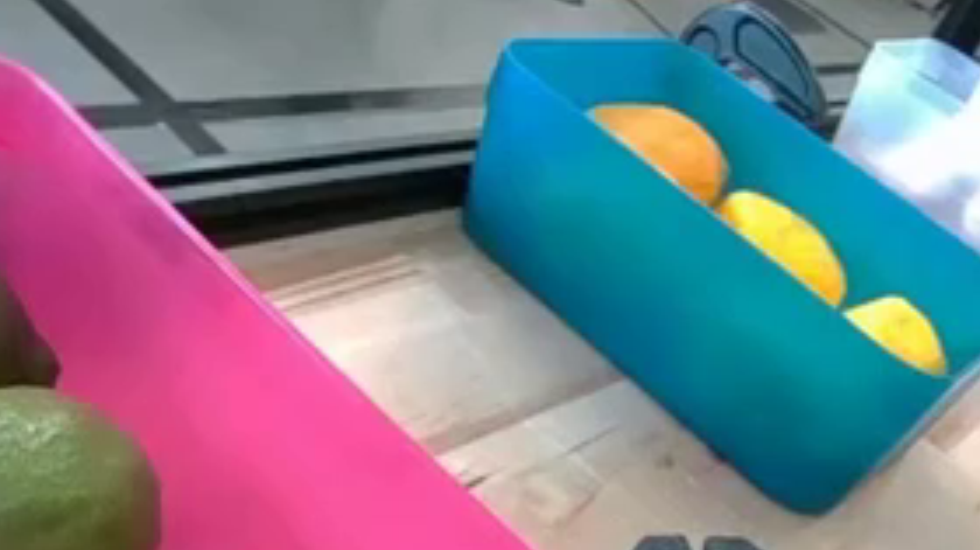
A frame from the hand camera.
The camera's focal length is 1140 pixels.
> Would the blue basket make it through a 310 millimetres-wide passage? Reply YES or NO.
YES
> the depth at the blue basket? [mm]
341 millimetres
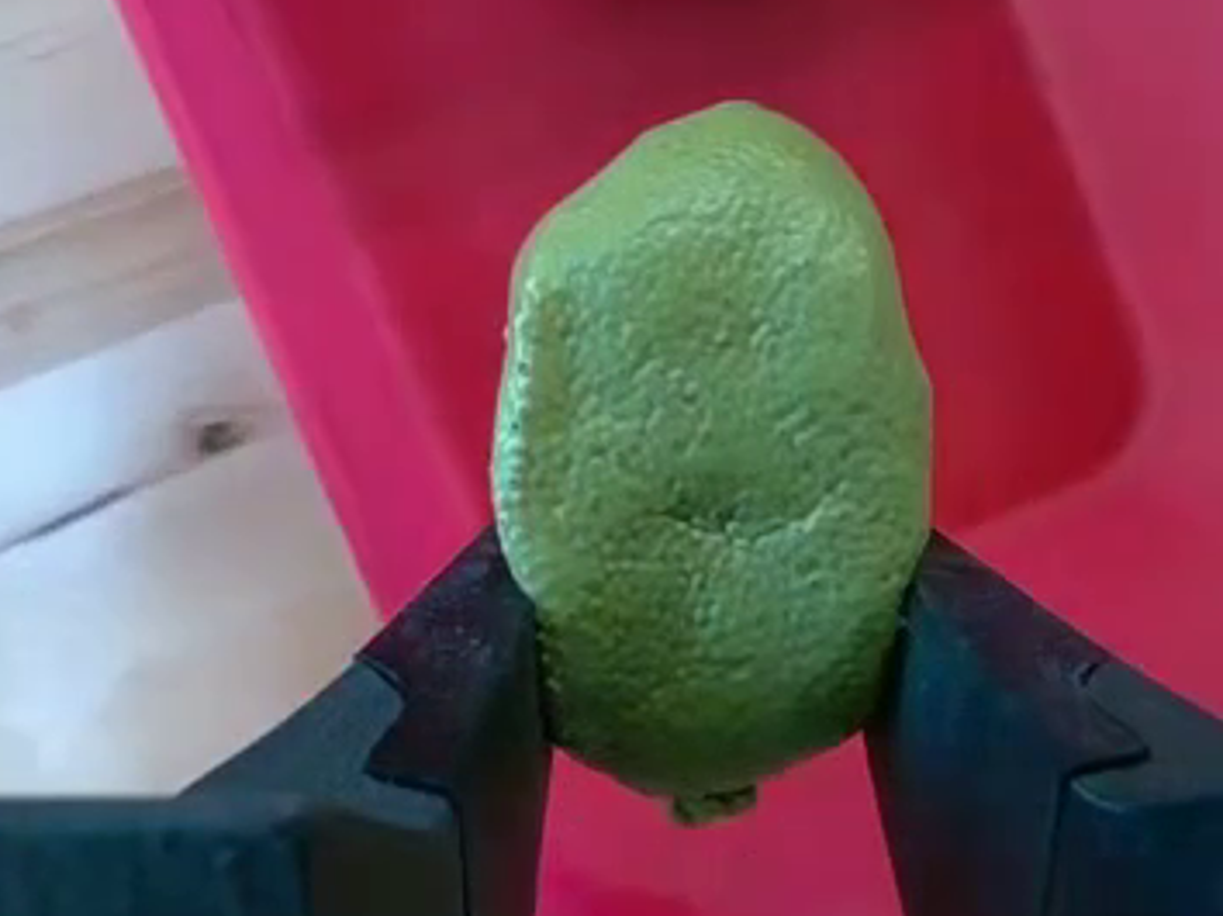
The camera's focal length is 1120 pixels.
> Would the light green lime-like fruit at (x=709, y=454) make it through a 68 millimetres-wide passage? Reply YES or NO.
YES
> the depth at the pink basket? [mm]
179 millimetres
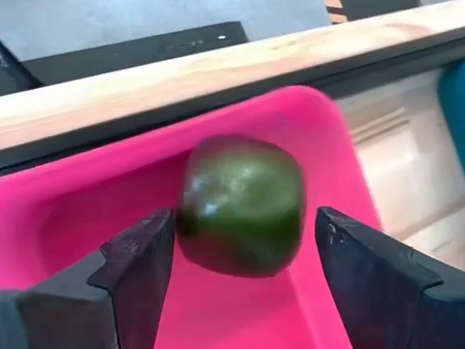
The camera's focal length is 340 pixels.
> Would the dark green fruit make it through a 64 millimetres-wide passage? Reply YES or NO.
YES
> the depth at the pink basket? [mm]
138 millimetres
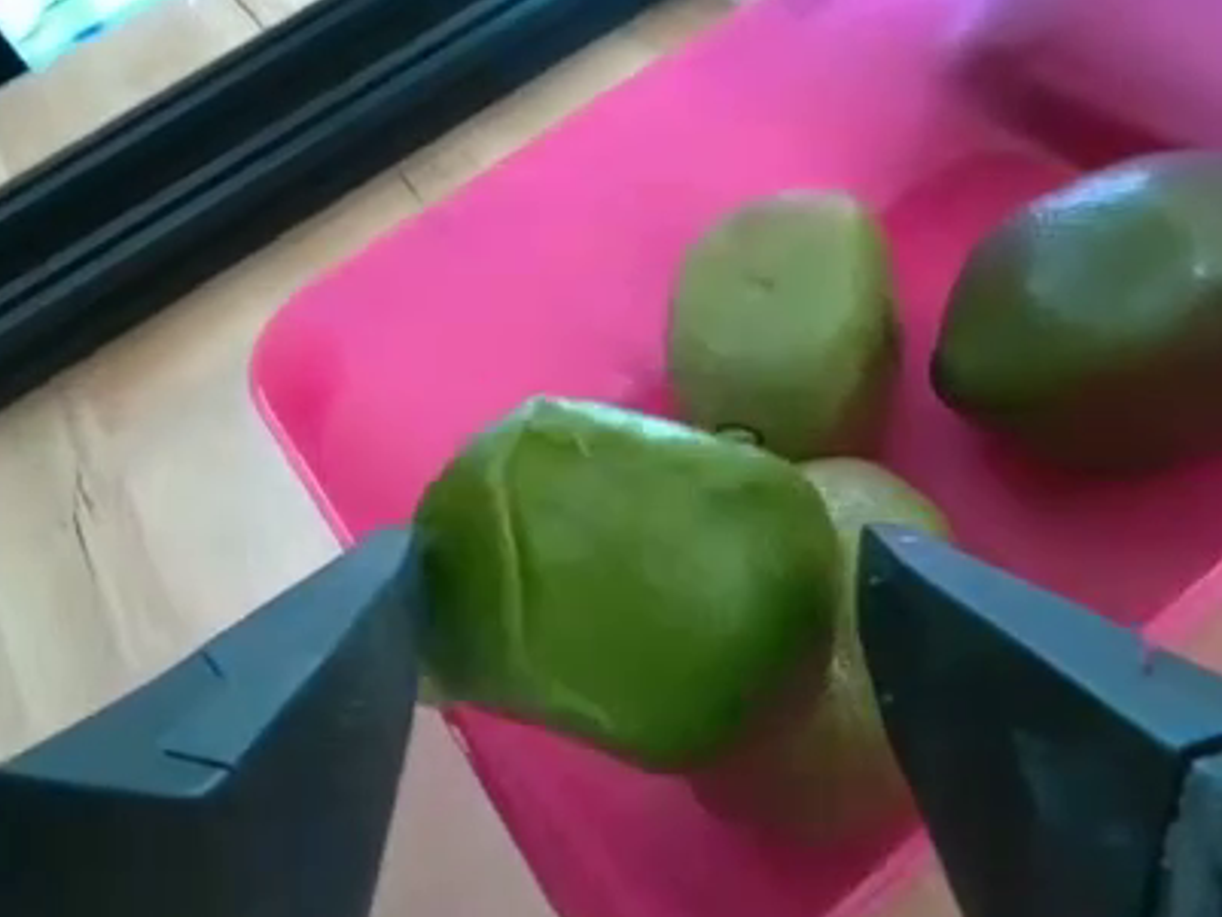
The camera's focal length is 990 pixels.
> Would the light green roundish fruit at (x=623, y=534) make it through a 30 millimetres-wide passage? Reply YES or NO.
NO
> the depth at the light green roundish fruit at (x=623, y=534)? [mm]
101 millimetres
